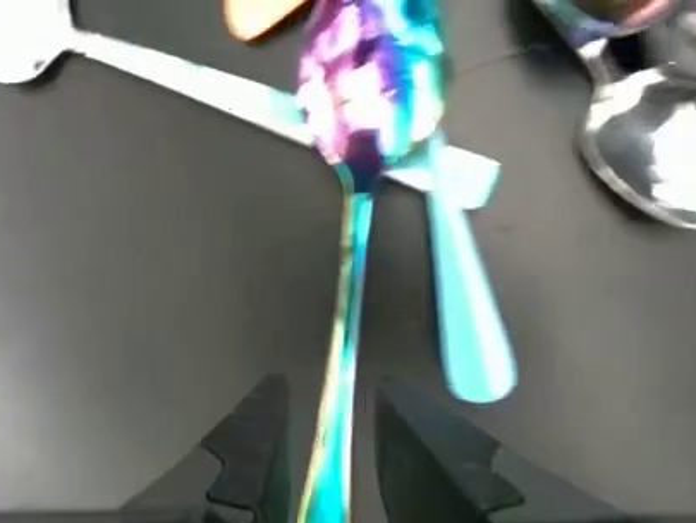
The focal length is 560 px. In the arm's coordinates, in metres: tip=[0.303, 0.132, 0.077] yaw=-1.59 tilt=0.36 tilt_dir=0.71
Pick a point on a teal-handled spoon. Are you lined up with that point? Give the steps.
Teal-handled spoon: at (464, 327)
Spot straight below the gripper: (370, 342)
Gap right in the image ≈ 0.028 m
Gap up in the image ≈ 0.008 m
Image right, in the arm's axes = (cos(yaw), sin(yaw)) = (cos(-1.59), sin(-1.59)) = (-0.019, -1.000)
Image up, in the arm's axes = (-sin(yaw), cos(yaw)) = (1.000, -0.019)
Move = gap right · image right + gap up · image up = 0.028 · (-0.019, -1.000) + 0.008 · (1.000, -0.019) = (0.007, -0.028) m
New position = tip + move = (0.303, 0.132) + (0.007, -0.028) = (0.310, 0.104) m
Length of the move = √(0.007² + (-0.028)²) = 0.029 m
Lined up (within 0.02 m)? 0.029 ≥ 0.02, so no
